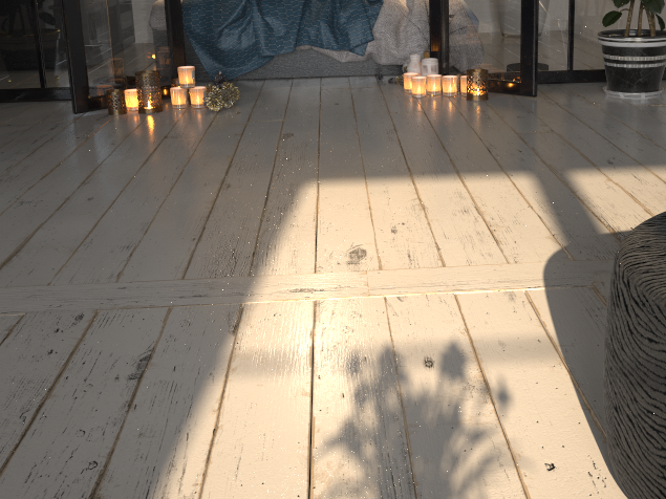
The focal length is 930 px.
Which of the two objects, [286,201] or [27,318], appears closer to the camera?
[27,318]

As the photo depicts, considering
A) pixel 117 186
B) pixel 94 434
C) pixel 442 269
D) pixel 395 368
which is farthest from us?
pixel 117 186

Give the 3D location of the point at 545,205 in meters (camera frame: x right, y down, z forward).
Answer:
(0.63, -0.13, 2.69)

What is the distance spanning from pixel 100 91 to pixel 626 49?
248cm

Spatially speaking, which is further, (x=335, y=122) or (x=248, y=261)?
(x=335, y=122)

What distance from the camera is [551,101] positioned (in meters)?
4.29

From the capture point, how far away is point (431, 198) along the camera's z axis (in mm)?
2816

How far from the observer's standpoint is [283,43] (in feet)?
16.5

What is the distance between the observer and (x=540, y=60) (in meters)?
4.73

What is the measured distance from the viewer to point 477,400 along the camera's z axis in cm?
161

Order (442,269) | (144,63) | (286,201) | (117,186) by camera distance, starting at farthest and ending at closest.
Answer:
1. (144,63)
2. (117,186)
3. (286,201)
4. (442,269)

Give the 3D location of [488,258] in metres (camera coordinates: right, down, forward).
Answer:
(0.38, 0.02, 2.29)

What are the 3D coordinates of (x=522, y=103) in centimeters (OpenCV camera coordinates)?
(89, -68, 427)

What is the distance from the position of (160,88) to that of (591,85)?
2.19 meters

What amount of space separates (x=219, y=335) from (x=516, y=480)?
759mm

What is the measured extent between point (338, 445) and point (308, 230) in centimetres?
113

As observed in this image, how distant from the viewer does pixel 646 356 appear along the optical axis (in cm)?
117

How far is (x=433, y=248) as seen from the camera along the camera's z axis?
7.79ft

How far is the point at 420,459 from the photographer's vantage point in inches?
57.0

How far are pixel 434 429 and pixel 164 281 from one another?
3.04 ft

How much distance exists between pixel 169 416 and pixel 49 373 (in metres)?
0.31

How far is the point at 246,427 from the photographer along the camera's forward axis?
1.57m

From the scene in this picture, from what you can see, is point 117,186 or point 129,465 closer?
point 129,465
